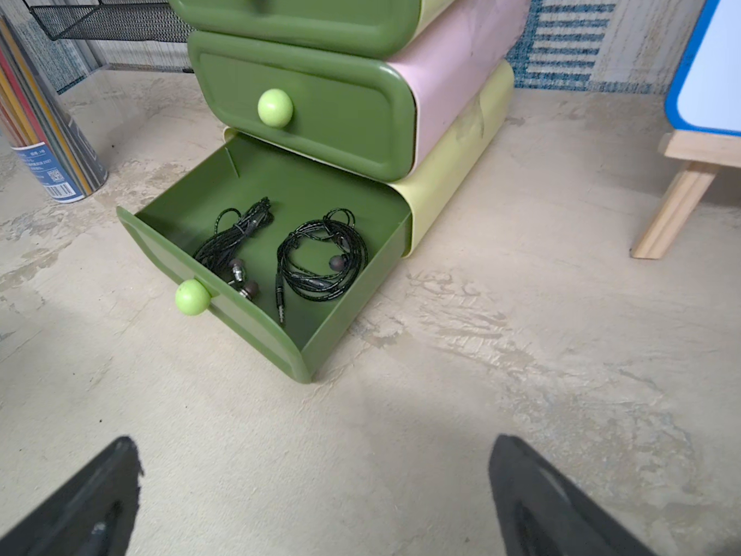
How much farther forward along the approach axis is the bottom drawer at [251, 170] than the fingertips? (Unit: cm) 32.2 cm
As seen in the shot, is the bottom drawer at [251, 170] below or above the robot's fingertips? above
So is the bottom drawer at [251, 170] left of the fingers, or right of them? left
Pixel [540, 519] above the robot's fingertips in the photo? no
